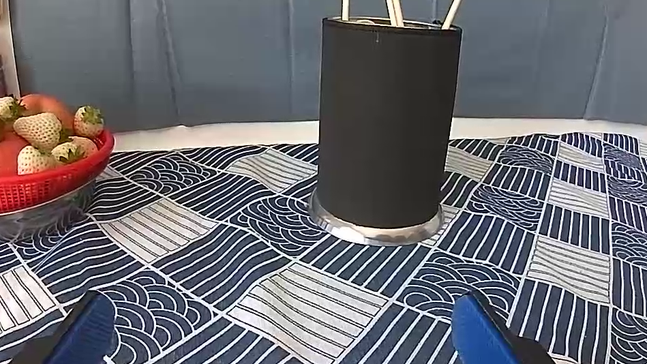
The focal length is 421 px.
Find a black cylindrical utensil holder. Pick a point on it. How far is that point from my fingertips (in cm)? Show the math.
Where the fingertips would meet: pixel (279, 285), depth ≈ 13.1 cm
Black cylindrical utensil holder: pixel (385, 121), depth ≈ 28.0 cm
Ahead = object depth - fingertip depth = 28.0 - 13.1 = 14.9 cm
Right of the fingertips ≈ 7.2 cm
Down from the fingertips ≈ -7.2 cm
Distance = √(ahead² + right² + down²) = √(14.9² + 7.2² + (-7.2)²) = 18.0 cm
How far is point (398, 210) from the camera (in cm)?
30.7
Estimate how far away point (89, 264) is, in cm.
27.9
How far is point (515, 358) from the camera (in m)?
0.071
